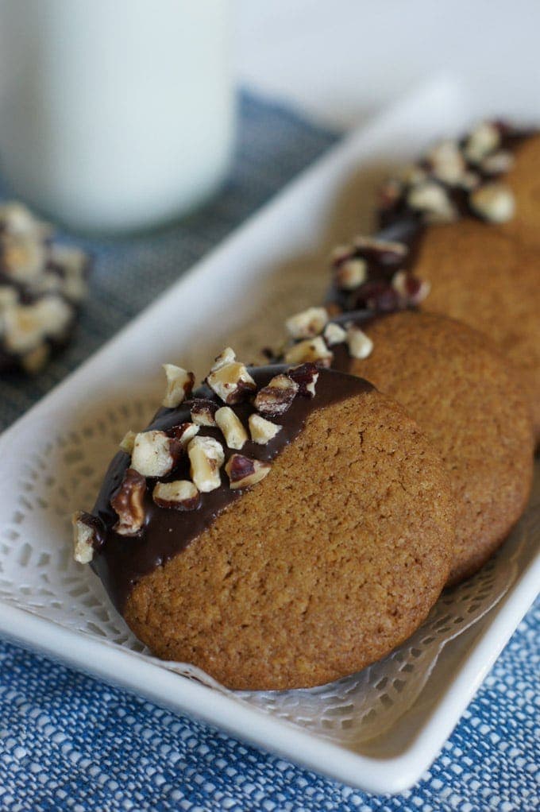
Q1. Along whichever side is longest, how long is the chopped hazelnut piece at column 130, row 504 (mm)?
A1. 11 millimeters

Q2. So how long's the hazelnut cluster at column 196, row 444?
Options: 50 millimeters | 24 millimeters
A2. 50 millimeters

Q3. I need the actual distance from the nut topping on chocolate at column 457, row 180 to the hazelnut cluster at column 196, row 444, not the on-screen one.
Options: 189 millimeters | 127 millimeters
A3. 127 millimeters

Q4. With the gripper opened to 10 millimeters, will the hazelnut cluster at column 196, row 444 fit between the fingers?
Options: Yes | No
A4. No

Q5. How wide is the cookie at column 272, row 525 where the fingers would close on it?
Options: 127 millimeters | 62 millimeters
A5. 62 millimeters

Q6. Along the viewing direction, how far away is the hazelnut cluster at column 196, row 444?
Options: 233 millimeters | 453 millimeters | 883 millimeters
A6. 233 millimeters

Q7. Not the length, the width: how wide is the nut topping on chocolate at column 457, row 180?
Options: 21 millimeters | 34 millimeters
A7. 21 millimeters

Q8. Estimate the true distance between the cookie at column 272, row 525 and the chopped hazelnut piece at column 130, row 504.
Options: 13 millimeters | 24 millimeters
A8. 24 millimeters

